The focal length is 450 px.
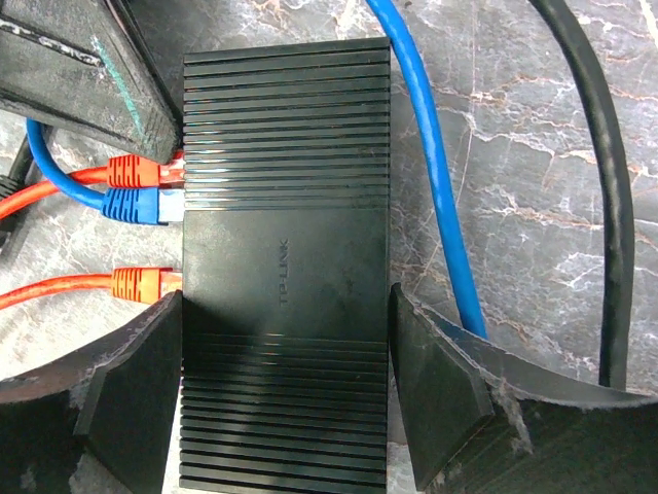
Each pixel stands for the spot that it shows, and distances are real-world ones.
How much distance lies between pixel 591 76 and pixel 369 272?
95mm

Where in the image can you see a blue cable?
[439,206]

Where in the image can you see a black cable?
[616, 206]

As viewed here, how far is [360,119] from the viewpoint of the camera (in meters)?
0.133

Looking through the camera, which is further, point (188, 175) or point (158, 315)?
point (188, 175)

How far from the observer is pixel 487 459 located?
7.5cm

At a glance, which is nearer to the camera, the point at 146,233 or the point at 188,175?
the point at 188,175

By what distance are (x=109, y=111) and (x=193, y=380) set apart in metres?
0.092

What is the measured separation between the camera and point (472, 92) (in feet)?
0.503

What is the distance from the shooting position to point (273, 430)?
13.4 cm

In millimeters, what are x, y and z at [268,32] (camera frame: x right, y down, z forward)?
(-23, -81, 167)

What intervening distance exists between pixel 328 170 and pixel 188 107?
5.0 cm

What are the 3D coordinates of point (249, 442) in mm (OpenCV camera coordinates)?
(-25, 60, 134)

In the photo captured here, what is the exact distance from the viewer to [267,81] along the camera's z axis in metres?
0.136

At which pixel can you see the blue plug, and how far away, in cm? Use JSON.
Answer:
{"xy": [136, 206], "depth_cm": 14.9}

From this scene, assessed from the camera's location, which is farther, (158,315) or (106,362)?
(158,315)

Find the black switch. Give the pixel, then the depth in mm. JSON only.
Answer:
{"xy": [285, 257], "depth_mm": 135}

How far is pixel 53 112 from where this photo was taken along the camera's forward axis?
0.138 metres

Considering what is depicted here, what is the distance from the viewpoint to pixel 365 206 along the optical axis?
0.133 meters

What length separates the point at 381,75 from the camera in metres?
0.132
